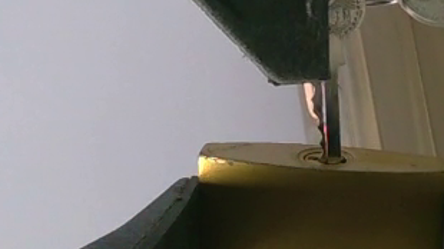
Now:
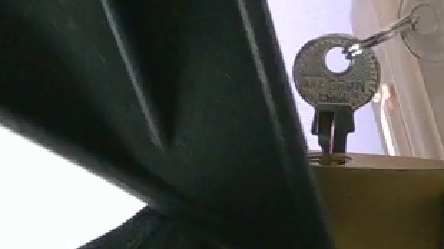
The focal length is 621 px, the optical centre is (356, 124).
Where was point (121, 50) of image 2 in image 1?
moved
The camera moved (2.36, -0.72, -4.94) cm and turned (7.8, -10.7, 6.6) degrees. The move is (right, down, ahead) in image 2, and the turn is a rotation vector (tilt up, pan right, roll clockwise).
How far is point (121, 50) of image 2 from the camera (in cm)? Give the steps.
Same point in image 1: it moved, so can't triangulate
Depth ≈ 10.1 cm
